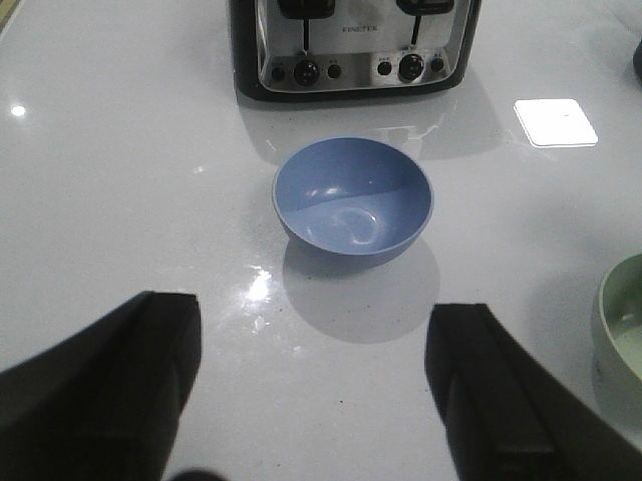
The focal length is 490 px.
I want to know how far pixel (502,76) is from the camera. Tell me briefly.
62.3 centimeters, roughly.
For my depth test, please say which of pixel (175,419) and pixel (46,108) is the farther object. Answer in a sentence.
Pixel (46,108) is the more distant one.
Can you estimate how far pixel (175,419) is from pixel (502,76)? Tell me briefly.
Looks like 62.6 centimeters.
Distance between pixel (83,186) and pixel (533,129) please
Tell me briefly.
Looks like 48.1 centimeters.
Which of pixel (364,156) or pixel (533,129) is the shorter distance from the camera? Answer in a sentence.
Pixel (364,156) is the nearer one.
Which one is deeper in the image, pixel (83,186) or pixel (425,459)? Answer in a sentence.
I'd go with pixel (83,186).
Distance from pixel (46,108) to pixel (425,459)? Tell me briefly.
Estimated: 52.6 centimeters.
